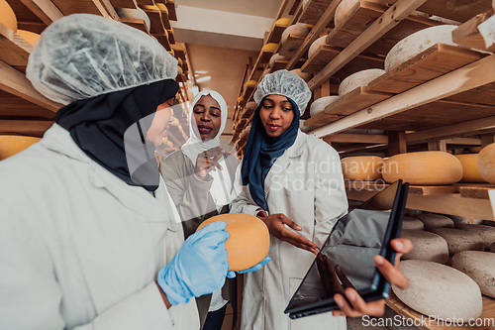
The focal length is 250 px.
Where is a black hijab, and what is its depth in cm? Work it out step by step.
Pixel: (112, 126)
Edge pixels: (76, 144), (178, 88)
Size in the image = sqrt((178 - 76)**2 + (144 - 88)**2) = 116 px
Physical size ~ 19.8 cm
Distance from the camera = focal length * physical size / size in the image = 250 * 19.8 / 116 = 42.7 cm
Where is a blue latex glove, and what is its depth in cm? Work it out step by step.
Pixel: (197, 266)
Edge pixels: (168, 300), (226, 224)
Size in the image = sqrt((226 - 168)**2 + (300 - 224)**2) = 96 px
Physical size ~ 16.6 cm
Distance from the camera = focal length * physical size / size in the image = 250 * 16.6 / 96 = 43.2 cm
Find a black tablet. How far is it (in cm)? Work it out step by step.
Pixel: (352, 255)
Edge pixels: (294, 318), (408, 184)
Size in the image = sqrt((408 - 294)**2 + (318 - 184)**2) = 176 px
Physical size ~ 30.1 cm
Distance from the camera = focal length * physical size / size in the image = 250 * 30.1 / 176 = 42.8 cm
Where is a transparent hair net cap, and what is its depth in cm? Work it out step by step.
Pixel: (95, 59)
Edge pixels: (28, 61), (176, 59)
Size in the image = sqrt((176 - 28)**2 + (61 - 59)**2) = 148 px
Physical size ~ 25.2 cm
Distance from the camera = focal length * physical size / size in the image = 250 * 25.2 / 148 = 42.6 cm
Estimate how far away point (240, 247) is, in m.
0.504
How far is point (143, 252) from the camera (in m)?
0.439
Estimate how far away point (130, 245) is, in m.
0.424
